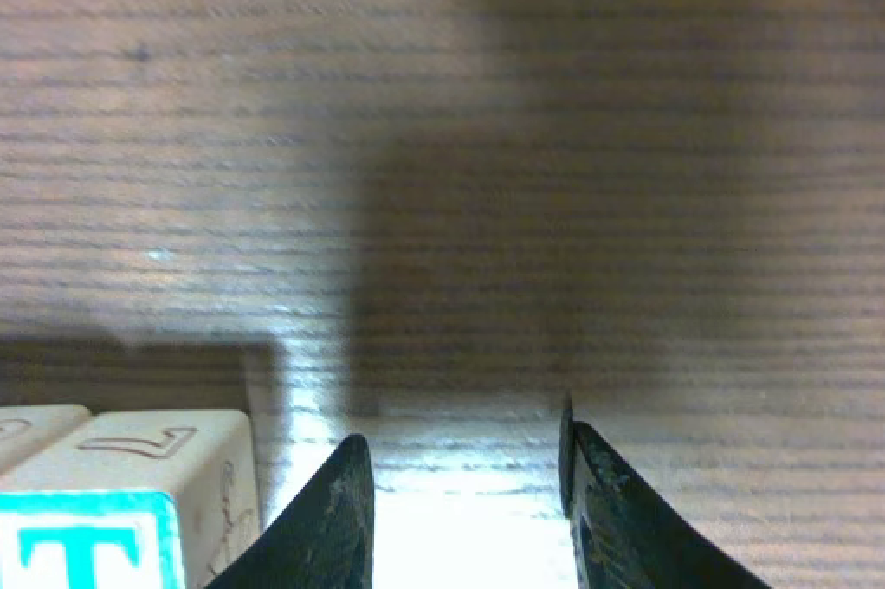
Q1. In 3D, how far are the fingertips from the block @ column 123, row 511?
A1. 2 inches

